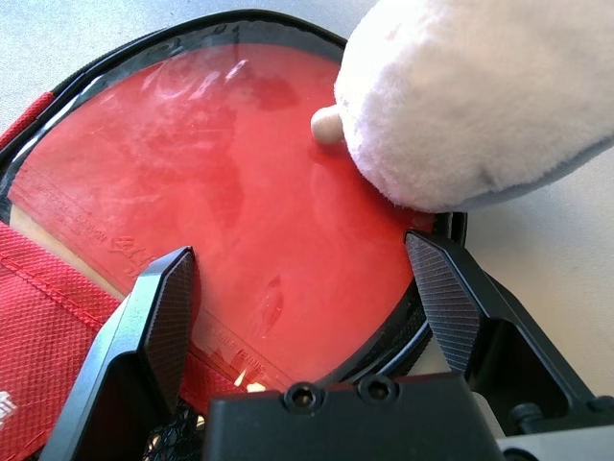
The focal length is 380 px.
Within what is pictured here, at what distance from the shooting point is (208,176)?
14.0 cm

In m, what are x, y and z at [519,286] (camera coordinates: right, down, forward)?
(0.086, 0.022, 0.148)

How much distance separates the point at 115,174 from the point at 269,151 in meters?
0.056

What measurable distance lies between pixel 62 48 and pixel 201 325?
157mm

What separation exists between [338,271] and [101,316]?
0.248 ft

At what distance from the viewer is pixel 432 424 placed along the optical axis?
5.7cm

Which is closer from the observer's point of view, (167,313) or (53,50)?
(167,313)

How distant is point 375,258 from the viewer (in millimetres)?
133

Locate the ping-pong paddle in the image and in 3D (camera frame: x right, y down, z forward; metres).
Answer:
(231, 192), at (-0.025, -0.014, 0.138)

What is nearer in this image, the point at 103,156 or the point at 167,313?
the point at 167,313

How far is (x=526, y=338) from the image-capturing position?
73 millimetres

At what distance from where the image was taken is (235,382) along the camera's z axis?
11.0cm

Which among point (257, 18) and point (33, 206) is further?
point (257, 18)

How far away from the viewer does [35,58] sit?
0.574 ft

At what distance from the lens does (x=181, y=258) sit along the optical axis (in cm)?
11.1

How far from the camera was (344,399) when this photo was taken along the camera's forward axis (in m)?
0.061

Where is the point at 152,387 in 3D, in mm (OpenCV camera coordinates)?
(-32, 34, 81)

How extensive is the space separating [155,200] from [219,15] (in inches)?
4.01
